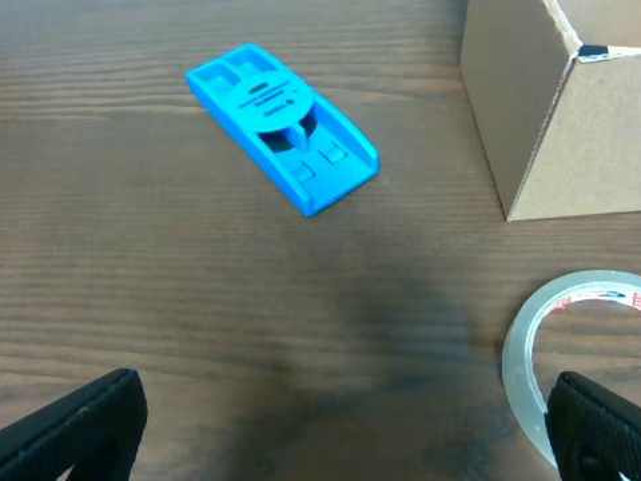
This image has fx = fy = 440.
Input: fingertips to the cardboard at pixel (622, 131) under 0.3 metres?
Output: Yes
